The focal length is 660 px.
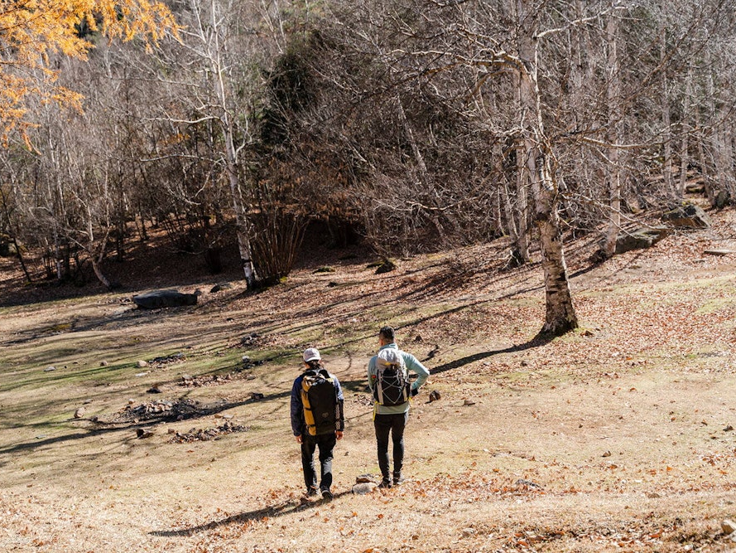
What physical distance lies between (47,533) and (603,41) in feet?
56.4

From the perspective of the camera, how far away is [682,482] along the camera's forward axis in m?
6.14

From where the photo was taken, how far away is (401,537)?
18.4 feet

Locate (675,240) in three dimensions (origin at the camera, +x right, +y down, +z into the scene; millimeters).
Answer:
(9208, -1068, 19994)

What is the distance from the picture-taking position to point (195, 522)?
688 centimetres

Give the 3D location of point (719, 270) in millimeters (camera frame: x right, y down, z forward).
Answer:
(8847, -146, 16819)

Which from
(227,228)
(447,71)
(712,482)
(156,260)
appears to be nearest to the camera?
(712,482)

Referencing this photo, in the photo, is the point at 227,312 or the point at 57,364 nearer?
the point at 57,364

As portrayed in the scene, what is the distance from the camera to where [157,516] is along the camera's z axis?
7104 mm

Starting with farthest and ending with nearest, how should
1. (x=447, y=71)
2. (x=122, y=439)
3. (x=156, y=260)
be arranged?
1. (x=156, y=260)
2. (x=447, y=71)
3. (x=122, y=439)

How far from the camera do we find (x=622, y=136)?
17862mm

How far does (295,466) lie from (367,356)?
19.0ft

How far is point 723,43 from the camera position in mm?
19741

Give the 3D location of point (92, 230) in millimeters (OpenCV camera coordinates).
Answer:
(-13435, -2219, 32218)

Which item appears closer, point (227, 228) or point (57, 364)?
point (57, 364)

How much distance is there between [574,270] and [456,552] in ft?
51.3

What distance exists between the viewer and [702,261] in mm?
17835

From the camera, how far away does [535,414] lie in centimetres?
945

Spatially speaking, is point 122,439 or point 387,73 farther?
point 387,73

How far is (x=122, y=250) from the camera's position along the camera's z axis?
3669 centimetres

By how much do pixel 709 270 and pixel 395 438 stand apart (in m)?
13.0

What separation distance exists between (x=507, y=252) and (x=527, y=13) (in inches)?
428

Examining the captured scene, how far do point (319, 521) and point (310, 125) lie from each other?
22.3 meters
